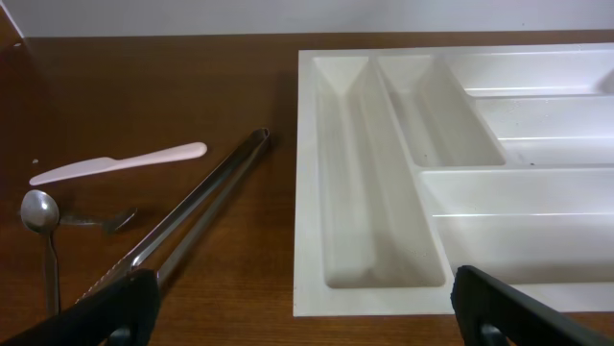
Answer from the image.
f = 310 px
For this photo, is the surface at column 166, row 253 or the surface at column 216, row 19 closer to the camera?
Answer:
The surface at column 166, row 253.
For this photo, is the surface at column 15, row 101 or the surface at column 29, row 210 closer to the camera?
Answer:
The surface at column 29, row 210.
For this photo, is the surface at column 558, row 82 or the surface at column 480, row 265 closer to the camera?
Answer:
The surface at column 480, row 265.
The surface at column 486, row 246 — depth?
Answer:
25.5 cm.
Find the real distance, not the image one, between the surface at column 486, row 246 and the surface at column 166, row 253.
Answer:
26.4 cm.
